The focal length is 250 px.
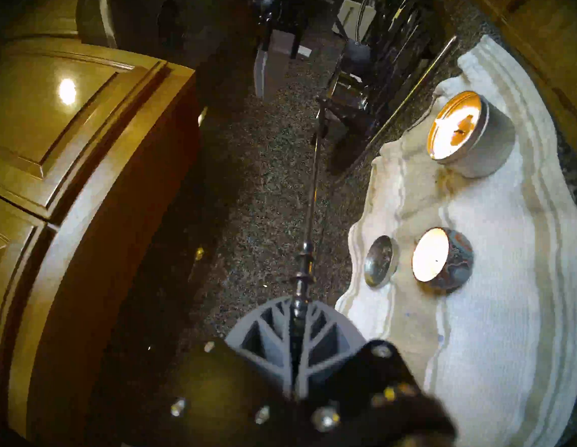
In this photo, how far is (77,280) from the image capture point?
355mm

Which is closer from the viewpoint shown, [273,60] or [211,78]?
[273,60]

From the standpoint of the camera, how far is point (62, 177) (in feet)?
1.154

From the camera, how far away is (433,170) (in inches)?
12.76

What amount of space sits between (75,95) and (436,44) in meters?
0.714

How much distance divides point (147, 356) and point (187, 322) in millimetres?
123

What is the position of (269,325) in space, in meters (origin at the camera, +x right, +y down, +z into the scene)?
(-0.008, 0.043, 0.101)

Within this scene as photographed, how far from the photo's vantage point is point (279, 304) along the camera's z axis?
0.358 ft

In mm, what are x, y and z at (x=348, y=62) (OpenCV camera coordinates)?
(206, -561, 808)

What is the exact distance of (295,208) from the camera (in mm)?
787

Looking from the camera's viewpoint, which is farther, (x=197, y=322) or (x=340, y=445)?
(x=197, y=322)

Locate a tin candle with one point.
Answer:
(462, 135)

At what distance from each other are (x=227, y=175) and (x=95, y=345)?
22.21 inches

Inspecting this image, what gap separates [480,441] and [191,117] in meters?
0.773

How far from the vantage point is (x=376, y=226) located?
1.398 ft

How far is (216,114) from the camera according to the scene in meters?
0.849

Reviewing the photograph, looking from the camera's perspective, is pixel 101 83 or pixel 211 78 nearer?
pixel 101 83

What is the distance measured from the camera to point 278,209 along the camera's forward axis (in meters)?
0.769

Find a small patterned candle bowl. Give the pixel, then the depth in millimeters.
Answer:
(437, 257), 220 millimeters
